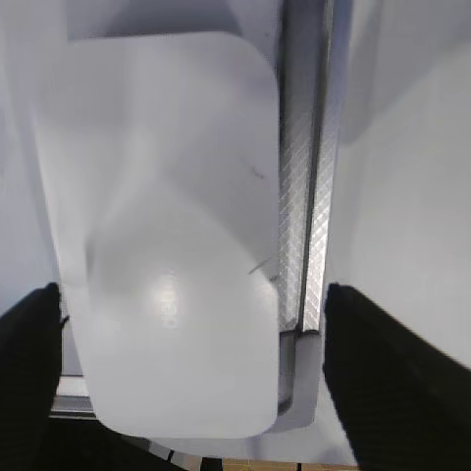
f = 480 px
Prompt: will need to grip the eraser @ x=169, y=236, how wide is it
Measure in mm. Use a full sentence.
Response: The estimated width of the eraser @ x=169, y=236 is 60 mm.

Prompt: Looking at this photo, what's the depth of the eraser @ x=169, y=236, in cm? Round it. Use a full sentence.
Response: Along the camera's viewing axis, the eraser @ x=169, y=236 is 13 cm out.

